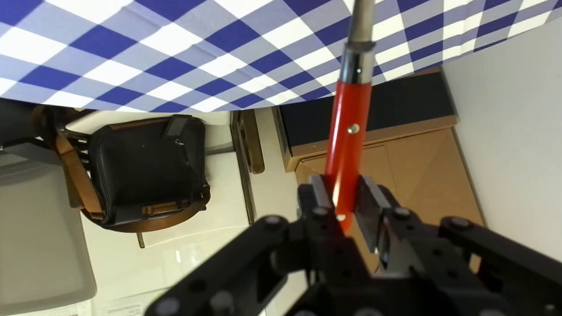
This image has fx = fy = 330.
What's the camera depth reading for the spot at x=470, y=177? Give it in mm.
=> 1046 millimetres.
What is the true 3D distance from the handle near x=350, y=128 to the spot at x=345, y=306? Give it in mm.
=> 78 millimetres.
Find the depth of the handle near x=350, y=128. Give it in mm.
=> 137 millimetres.
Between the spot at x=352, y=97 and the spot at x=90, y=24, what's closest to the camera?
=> The spot at x=352, y=97.
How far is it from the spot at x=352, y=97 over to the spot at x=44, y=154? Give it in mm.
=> 1042 millimetres.
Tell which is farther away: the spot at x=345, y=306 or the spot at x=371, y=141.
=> The spot at x=371, y=141.
